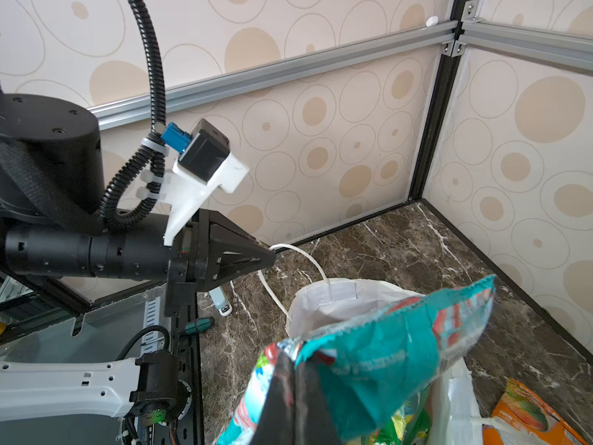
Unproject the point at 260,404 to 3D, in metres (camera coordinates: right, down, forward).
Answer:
(-0.012, 0.059, 0.087)

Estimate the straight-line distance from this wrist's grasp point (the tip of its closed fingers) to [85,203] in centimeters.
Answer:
17.4

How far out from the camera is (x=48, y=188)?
14.2 cm

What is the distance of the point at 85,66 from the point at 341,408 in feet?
1.749

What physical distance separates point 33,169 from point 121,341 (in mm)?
611

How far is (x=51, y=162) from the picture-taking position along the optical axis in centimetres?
14.3

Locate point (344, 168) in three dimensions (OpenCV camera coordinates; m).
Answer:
(0.133, -0.140, 0.684)

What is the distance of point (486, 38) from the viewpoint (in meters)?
0.478

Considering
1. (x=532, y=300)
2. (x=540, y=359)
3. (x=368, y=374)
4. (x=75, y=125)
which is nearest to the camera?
(x=368, y=374)

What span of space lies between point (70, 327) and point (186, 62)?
2.219 ft

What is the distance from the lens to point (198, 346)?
1.870 feet

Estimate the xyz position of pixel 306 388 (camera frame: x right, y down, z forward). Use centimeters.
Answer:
(0.3, 4.5, 7.2)

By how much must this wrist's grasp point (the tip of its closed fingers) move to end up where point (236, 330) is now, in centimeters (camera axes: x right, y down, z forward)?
(-13.7, 18.6, 48.7)

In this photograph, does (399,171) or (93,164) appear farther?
(399,171)

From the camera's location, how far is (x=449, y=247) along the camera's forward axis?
2.162ft

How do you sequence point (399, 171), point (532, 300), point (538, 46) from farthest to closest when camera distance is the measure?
point (399, 171), point (532, 300), point (538, 46)

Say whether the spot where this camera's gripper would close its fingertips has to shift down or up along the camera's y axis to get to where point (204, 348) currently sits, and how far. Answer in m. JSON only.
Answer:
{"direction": "down", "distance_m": 0.216}

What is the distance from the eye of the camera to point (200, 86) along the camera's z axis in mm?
427

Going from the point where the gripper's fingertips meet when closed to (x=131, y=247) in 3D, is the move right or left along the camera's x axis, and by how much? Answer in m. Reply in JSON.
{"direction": "left", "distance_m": 0.133}

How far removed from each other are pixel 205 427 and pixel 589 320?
75.4cm

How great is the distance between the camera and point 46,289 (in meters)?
0.576

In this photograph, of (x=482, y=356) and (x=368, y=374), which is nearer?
(x=368, y=374)

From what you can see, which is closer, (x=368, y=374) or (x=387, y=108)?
(x=368, y=374)

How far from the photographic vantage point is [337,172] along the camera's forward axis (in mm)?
687

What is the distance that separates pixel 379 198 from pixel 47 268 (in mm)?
784

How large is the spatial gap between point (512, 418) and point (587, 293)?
27.4cm

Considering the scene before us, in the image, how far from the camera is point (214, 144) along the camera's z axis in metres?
0.177
